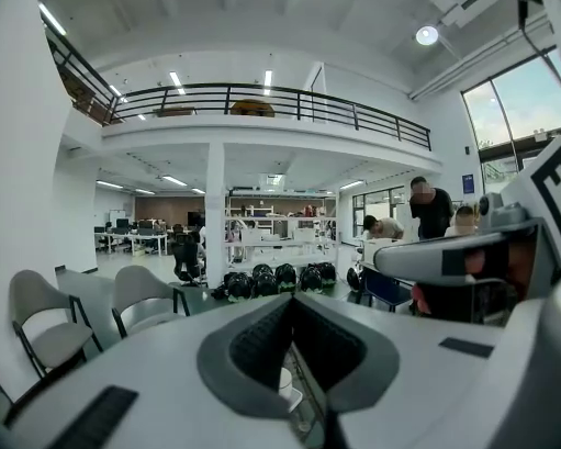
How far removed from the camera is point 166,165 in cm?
384.3

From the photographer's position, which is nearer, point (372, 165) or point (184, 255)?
point (184, 255)

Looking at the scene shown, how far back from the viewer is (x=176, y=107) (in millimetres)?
2587

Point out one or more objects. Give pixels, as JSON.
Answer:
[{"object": "cup", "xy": [284, 381]}]

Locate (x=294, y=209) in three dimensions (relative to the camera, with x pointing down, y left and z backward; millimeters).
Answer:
(-698, -649, -7477)

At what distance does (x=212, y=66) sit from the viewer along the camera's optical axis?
12.113 feet

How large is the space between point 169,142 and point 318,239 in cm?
306.2

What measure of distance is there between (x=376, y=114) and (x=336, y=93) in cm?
108.1

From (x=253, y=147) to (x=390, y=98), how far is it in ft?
13.434

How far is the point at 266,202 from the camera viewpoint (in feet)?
24.038

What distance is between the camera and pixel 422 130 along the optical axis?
3281mm

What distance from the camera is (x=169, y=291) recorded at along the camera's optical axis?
110.2cm

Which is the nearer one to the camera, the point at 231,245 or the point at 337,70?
the point at 231,245

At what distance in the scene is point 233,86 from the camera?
2.524 meters

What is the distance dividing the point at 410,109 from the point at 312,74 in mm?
3062

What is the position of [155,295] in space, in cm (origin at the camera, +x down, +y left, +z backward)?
(55.4, 94.9, -106.1)

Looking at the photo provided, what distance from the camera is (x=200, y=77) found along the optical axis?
13.357 feet

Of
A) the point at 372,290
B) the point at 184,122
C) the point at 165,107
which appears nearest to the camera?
the point at 372,290
